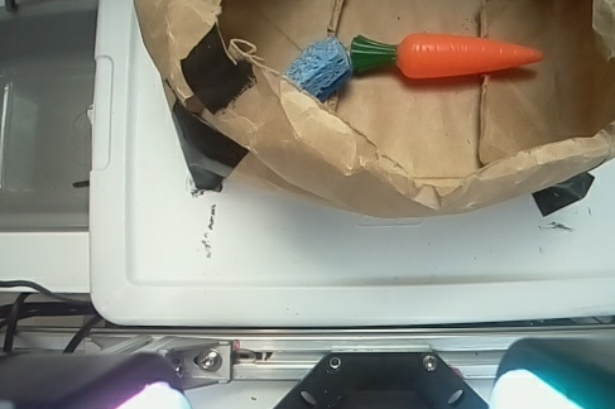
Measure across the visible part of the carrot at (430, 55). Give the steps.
True size ≈ 12.4 cm
Edges: (351, 55), (542, 55)
Size in pixels = 542 − 351 = 191 px
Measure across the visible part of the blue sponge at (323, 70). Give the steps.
True size ≈ 3.3 cm
Edges: (304, 50), (340, 87)
Size in pixels = √((340 − 304)² + (87 − 50)²) = 52 px
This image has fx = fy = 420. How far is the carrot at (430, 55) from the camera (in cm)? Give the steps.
Depth = focal length × true size ÷ size in pixels = 420 × 12.4 ÷ 191 = 27.3 cm
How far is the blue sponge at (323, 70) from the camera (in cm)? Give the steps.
Depth = focal length × true size ÷ size in pixels = 420 × 3.3 ÷ 52 = 26.7 cm
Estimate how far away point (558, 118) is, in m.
0.278
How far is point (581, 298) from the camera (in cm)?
27.4
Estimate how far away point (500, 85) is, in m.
0.278
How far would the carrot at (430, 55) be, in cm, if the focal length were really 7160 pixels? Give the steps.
Depth = focal length × true size ÷ size in pixels = 7160 × 12.4 ÷ 191 = 464.8 cm
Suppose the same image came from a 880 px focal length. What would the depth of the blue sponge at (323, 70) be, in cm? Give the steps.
Depth = focal length × true size ÷ size in pixels = 880 × 3.3 ÷ 52 = 55.8 cm
